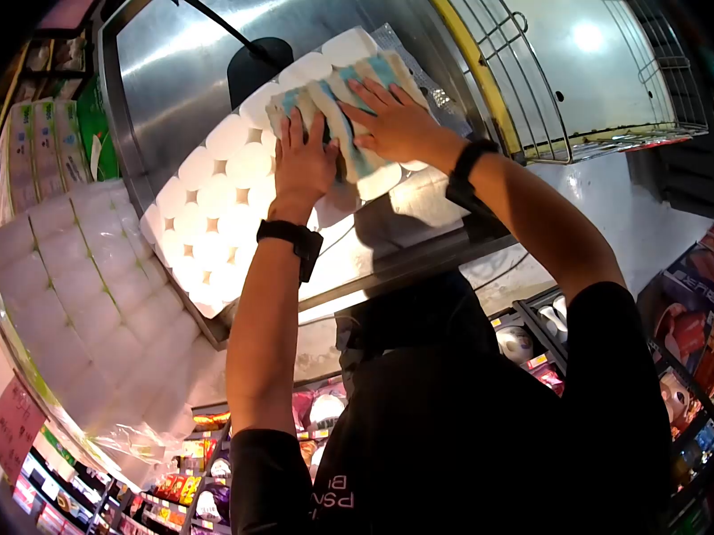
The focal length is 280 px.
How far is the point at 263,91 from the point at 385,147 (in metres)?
0.235

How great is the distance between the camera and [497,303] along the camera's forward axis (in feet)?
4.507

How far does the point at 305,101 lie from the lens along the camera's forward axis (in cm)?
36.8

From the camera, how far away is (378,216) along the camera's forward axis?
575mm

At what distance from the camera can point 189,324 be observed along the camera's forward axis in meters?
0.587

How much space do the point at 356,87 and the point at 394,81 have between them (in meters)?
0.060

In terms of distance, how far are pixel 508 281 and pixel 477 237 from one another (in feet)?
3.116

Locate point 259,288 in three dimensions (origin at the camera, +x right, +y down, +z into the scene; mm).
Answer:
(-102, 21, 276)

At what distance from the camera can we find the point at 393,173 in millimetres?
417

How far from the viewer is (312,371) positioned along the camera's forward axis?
157.1cm

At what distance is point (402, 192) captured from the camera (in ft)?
1.779

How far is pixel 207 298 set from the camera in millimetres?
517

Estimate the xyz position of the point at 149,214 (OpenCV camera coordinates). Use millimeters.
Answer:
(-438, -122, 451)

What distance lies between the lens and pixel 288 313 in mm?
282

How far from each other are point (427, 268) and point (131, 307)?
0.655 m

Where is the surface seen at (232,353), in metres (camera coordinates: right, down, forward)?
(-0.126, 0.085, 0.246)

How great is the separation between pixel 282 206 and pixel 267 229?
1.43 inches

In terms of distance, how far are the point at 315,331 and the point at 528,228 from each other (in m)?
1.427
